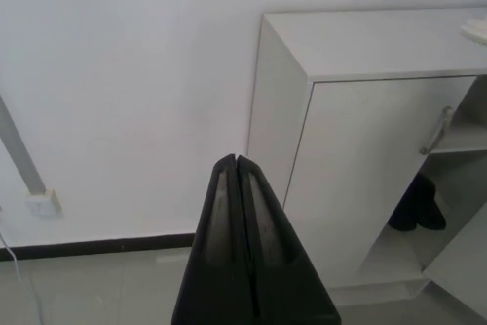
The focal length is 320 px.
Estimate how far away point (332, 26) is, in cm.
51.6
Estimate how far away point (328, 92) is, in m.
0.410
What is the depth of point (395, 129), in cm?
47.1
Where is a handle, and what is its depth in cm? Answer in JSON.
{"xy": [427, 149], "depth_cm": 50.3}
